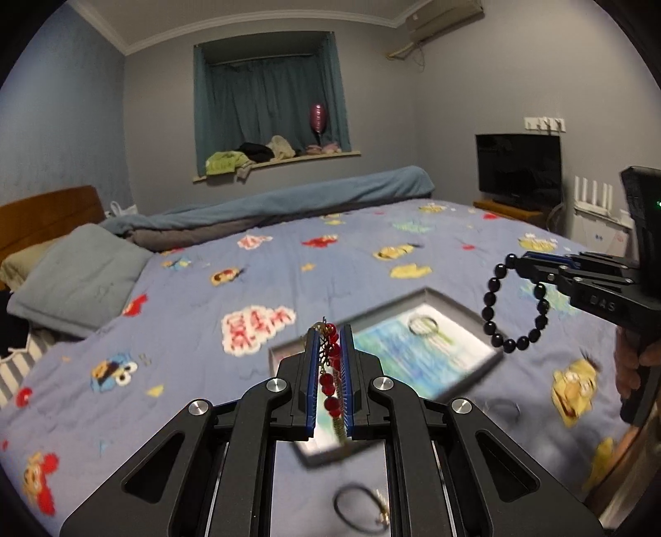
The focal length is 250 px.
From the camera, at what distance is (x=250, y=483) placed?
39 mm

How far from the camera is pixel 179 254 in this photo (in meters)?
0.914

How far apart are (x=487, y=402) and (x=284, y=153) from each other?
2.496m

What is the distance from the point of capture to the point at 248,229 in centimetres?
115.8

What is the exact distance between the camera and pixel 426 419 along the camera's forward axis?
0.214 ft

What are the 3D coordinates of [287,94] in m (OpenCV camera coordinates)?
(-0.496, -2.050, 2.375)

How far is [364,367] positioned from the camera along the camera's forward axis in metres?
0.089

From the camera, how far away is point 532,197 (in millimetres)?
1166

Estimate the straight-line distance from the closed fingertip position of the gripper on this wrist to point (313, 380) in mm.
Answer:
49

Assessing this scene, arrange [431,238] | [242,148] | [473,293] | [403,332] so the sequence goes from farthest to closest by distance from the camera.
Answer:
1. [242,148]
2. [431,238]
3. [473,293]
4. [403,332]

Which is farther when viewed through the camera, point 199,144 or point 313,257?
point 199,144

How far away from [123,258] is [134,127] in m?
1.773

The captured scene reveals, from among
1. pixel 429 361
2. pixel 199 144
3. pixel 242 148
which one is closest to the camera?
pixel 429 361

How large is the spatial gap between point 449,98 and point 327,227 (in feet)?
5.949

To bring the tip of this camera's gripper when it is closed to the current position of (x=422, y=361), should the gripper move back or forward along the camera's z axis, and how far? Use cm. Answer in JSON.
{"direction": "forward", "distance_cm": 19.3}

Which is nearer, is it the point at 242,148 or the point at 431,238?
the point at 431,238

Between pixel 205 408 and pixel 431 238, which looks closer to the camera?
pixel 205 408

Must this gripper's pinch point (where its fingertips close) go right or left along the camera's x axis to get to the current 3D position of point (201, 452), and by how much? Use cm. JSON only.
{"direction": "left", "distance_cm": 3.4}

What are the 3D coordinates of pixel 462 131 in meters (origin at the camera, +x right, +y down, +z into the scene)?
(1.102, -1.183, 1.686)

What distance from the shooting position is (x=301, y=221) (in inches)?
46.87

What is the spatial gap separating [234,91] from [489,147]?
8.545 feet

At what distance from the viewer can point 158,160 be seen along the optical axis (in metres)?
1.752

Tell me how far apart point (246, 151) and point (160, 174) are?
0.854m

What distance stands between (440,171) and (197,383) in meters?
2.480

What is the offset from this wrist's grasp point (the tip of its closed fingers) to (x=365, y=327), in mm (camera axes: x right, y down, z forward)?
(58, 54, 276)

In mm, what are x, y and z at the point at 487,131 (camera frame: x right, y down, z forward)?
(1183, -1066, 1427)

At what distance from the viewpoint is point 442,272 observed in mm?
544
